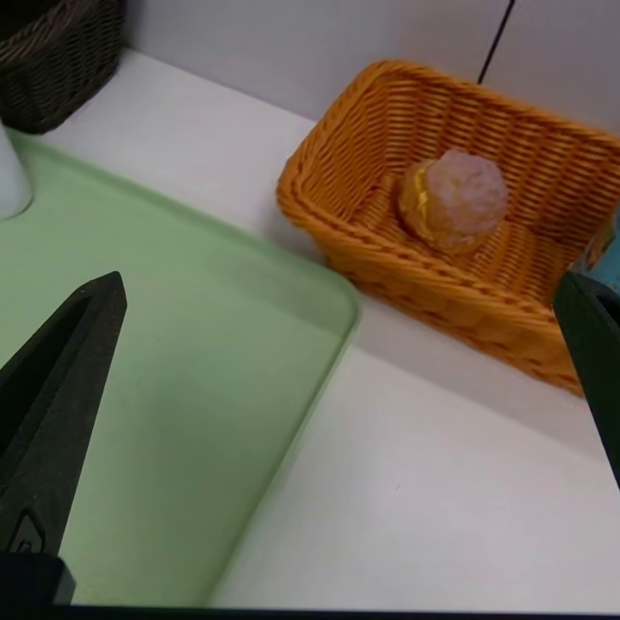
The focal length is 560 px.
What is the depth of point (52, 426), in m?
0.082
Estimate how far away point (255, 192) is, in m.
0.458
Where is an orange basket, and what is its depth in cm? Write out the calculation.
Pixel: (409, 113)
Endpoints: (417, 318), (501, 96)
Size in the image = √((501 − 417)² + (318 − 96)²) = 237 px
True size ≈ 17.9 cm
Distance from the camera = focal length × true size / size in the image = 560 × 17.9 / 237 = 42.3 cm
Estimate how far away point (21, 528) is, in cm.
7.1
